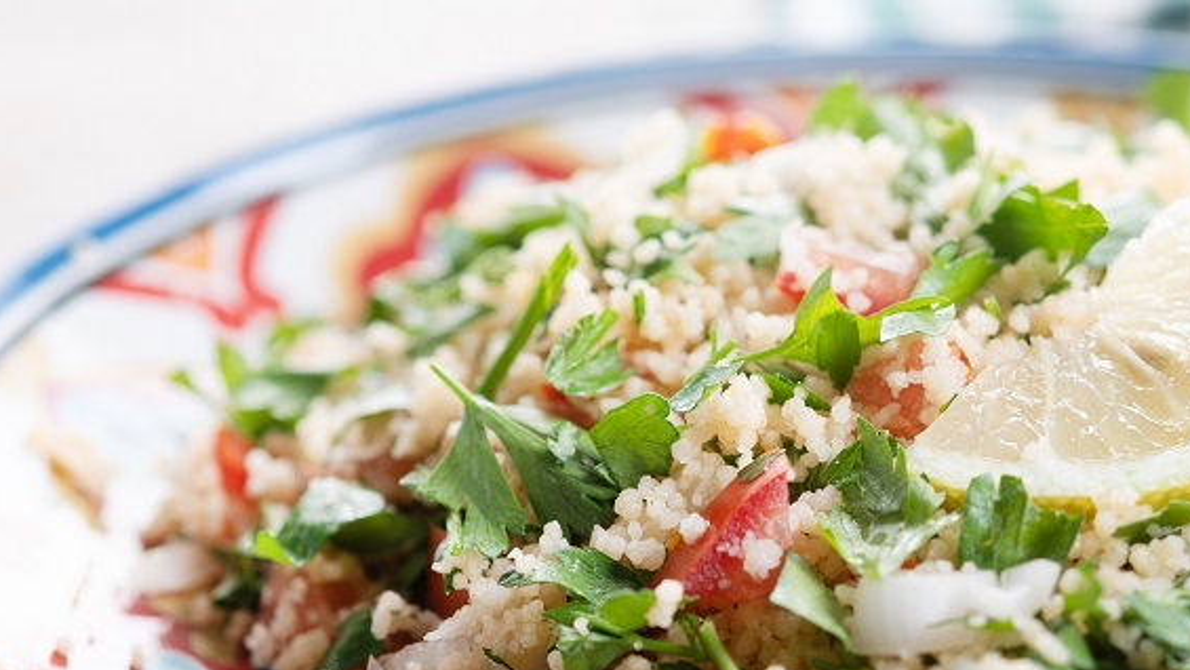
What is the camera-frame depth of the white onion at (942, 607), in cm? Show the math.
Edge pixels: (849, 624), (1053, 591)
True size across the view ≈ 2.3 cm
Apparent size = √((1053 - 849)² + (624 - 591)²) = 207 px
Focal length ≈ 4200 px
Depth = focal length × true size / apparent size = 4200 × 2.3 / 207 = 46.7 cm
